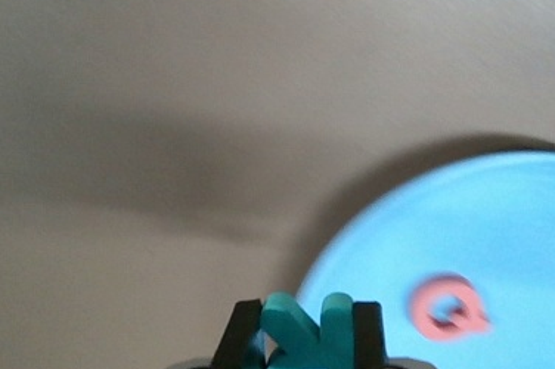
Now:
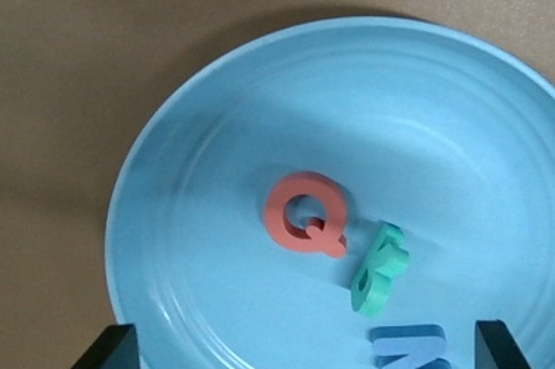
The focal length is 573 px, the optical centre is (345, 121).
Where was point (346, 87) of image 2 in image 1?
[467, 204]
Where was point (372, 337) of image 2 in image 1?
out of view
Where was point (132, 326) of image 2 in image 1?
on the gripper
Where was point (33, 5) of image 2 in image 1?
[188, 179]
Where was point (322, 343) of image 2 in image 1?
out of view
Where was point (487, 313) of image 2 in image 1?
out of view
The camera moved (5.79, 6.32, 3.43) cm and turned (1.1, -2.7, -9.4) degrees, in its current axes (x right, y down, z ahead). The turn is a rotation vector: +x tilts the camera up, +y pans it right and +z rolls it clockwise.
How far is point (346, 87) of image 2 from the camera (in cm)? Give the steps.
Same point in image 1: (467, 204)
Lens distortion: small
Corrected for the turn = (467, 204) rotated by (-1.1, 2.7, 9.4) degrees = (479, 237)
Parallax in y = 237 - 87 = 150 px
Pixels from centre = 237 - 121 = 116 px
Depth = (focal length * move down - pixels from centre * move ahead) / parallax = (573 * 6.32 - 116 * 3.43) / 150 = (3621.36 - 397.88) / 150 = 3223.48 / 150 = 21.5 cm
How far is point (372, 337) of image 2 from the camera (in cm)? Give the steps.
Same point in image 1: out of view, so can't triangulate
Estimated depth ~ 24.5 cm
